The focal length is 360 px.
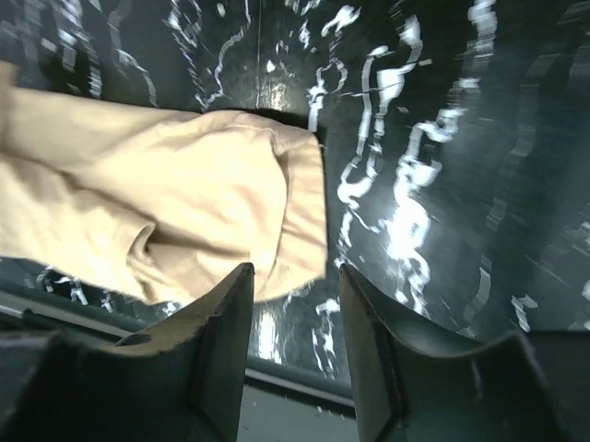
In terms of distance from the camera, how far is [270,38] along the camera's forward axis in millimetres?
236

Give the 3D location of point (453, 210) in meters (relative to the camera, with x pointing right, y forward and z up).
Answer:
(0.104, 0.243, 0.010)

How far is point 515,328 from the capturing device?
0.262 m

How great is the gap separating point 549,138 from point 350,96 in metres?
0.122

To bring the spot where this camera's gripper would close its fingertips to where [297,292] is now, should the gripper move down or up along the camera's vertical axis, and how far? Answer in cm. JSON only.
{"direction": "down", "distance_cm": 3.8}

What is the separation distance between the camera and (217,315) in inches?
3.55

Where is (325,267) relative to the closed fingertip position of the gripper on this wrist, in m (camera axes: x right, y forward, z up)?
(0.023, 0.139, -0.015)

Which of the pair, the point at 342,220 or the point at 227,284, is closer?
the point at 227,284

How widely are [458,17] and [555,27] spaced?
5.0 cm

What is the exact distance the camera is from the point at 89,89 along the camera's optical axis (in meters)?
0.289

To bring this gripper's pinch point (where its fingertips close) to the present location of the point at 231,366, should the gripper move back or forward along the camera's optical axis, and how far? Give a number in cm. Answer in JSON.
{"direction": "back", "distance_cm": 4.7}

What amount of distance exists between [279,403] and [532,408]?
1.212 feet

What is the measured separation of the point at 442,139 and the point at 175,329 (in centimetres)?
20.5

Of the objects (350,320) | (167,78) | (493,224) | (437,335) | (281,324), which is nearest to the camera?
(437,335)

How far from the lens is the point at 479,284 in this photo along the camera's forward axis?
25.7 centimetres

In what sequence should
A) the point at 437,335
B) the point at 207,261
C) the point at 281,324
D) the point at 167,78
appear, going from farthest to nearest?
the point at 281,324 → the point at 207,261 → the point at 167,78 → the point at 437,335

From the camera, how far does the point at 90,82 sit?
0.287 metres

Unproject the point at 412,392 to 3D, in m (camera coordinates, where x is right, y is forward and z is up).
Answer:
(0.018, 0.055, -0.026)

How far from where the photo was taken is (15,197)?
289 mm

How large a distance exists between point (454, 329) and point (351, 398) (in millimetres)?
125

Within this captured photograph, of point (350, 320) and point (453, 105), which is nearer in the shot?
point (350, 320)

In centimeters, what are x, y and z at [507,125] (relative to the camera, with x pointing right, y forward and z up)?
(12.6, 21.5, 6.0)

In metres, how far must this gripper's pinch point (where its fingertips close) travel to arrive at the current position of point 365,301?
0.053

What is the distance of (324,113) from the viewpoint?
0.244m

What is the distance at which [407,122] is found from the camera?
23.1cm

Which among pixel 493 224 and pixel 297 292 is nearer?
pixel 493 224

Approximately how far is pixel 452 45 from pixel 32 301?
50.0 cm
